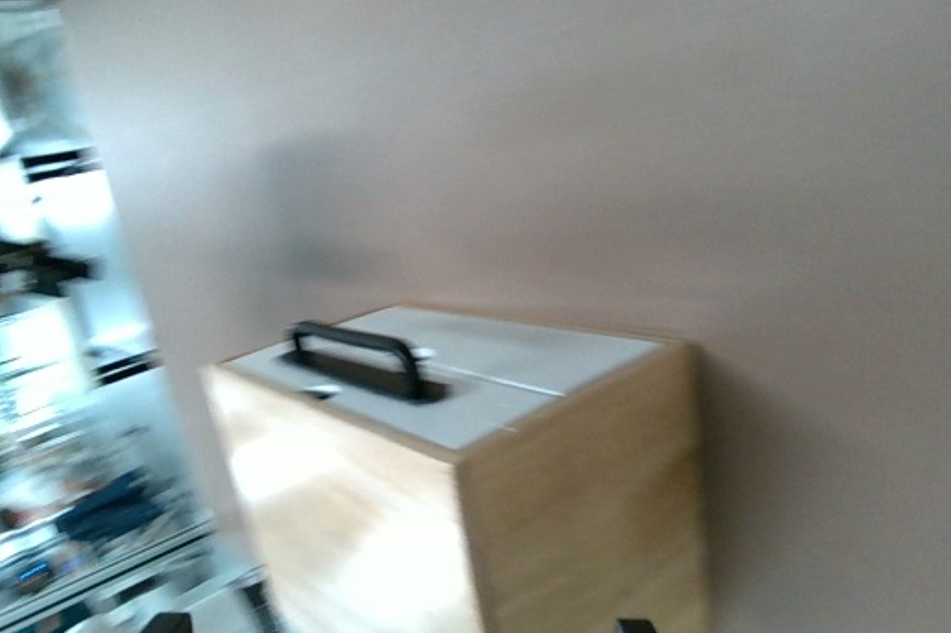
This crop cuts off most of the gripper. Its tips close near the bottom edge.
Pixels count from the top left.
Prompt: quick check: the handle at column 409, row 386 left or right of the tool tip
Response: My answer: left.

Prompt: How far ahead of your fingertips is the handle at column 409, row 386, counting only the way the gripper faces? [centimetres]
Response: Approximately 29.0 cm.

